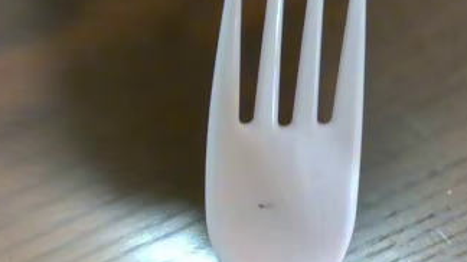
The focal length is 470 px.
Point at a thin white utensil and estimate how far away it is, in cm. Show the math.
Pixel: (283, 169)
Opposite edges: (206, 202), (354, 211)
Size in pixels = √((354 − 206)² + (211 − 202)²) = 148 px
True size ≈ 2.8 cm
Distance = focal length × true size ÷ size in pixels = 470 × 2.8 ÷ 148 = 8.9 cm
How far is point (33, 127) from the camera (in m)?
0.09
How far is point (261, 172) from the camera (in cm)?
8.6
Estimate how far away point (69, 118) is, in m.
0.09
